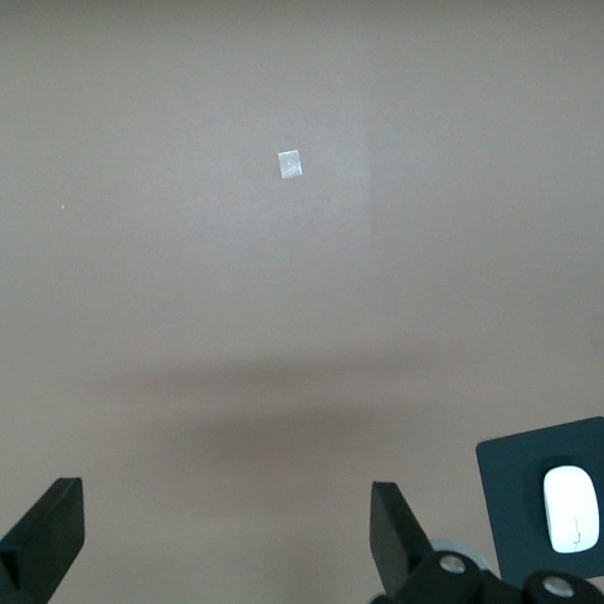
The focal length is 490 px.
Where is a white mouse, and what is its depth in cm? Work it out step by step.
Location: (569, 507)
Endpoints: (565, 466), (577, 551)
Apparent size = √((577 - 565)² + (551 - 466)²) = 86 px
Physical size ≈ 10.6 cm
Depth = focal length × physical size / apparent size = 490 × 10.6 / 86 = 60.4 cm
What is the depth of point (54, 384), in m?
0.614
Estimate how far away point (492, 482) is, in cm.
60.3
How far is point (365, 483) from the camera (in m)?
0.611
